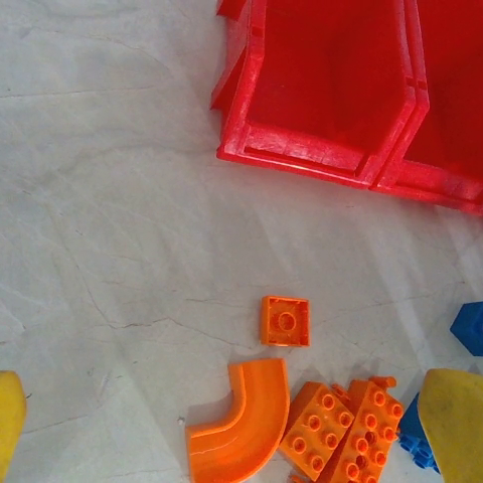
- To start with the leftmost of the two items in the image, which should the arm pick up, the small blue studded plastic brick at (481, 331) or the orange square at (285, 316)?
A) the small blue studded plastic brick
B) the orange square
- B
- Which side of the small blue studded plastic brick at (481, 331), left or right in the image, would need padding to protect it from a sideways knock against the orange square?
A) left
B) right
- A
